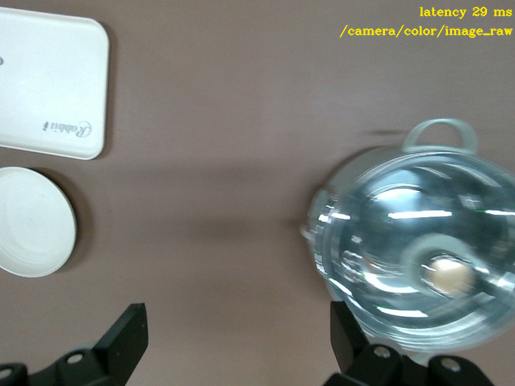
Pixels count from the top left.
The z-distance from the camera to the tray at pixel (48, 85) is 50.7 cm.
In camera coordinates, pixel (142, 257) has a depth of 54.8 cm.
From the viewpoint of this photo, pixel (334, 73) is 45.1 cm away.
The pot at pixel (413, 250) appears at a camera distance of 33.0 cm.
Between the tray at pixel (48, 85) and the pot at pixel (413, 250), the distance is 59.2 cm.
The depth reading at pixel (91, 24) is 48.1 cm.
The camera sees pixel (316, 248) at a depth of 40.4 cm.
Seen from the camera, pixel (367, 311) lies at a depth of 41.0 cm.
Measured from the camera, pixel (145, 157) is 51.3 cm away.
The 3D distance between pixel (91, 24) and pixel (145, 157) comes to 22.2 cm.
